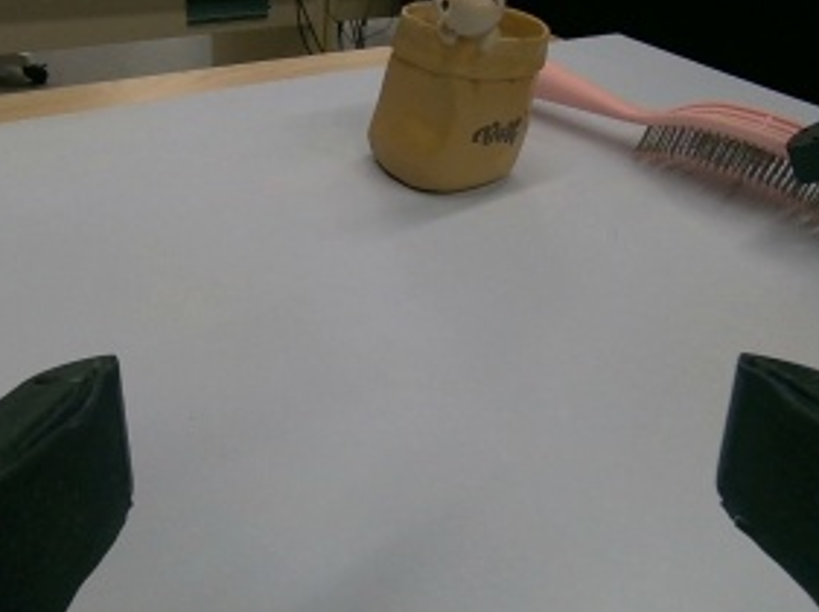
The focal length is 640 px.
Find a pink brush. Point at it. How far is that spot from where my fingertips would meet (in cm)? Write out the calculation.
Where the fingertips would meet: pixel (410, 383), depth ~ 11.4 cm
Pink brush: pixel (727, 138), depth ~ 36.0 cm
Forward = object depth - fingertip depth = 36.0 - 11.4 = 24.6 cm
Right of the fingertips ~ 20.2 cm
Down from the fingertips ~ -12.4 cm
Straight-line distance = sqrt(forward**2 + right**2 + down**2) = sqrt(24.6**2 + 20.2**2 + (-12.4)**2) = 34.2 cm
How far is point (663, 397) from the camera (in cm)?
23.1
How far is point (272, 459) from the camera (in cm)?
19.1
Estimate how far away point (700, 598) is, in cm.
17.0
